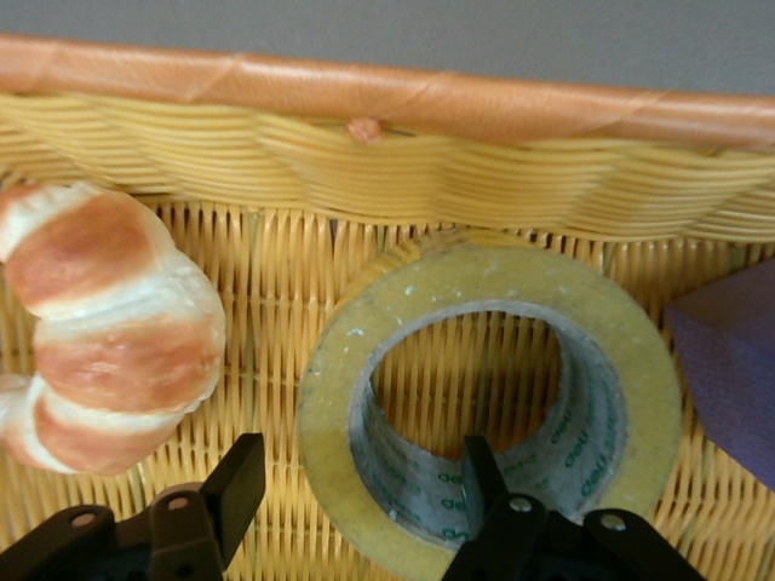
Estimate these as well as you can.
Q: If the gripper moved sideways into the tape near 636,363, which side of the gripper, left or right, would trail behind the contact, as the camera sees it?
A: left
Q: If you faced the camera, which of your ears, left or right, would be nearer to the tape near 636,363?
A: left
